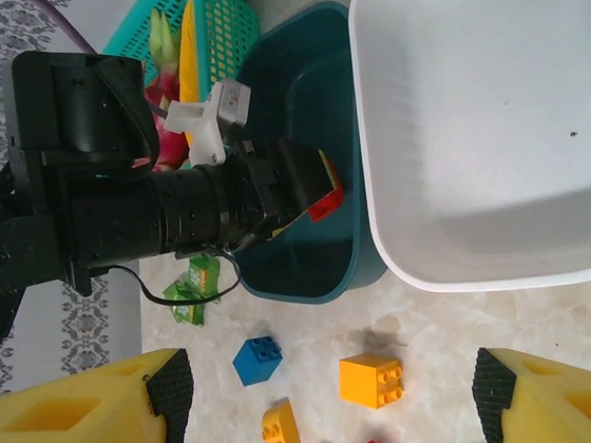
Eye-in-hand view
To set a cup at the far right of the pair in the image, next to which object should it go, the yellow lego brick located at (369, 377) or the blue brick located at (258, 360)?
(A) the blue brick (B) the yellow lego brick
B
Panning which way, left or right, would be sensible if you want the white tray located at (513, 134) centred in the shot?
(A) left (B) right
B
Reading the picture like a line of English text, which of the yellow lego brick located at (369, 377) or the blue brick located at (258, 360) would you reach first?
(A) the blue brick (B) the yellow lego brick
A
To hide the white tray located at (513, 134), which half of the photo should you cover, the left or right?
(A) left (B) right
B
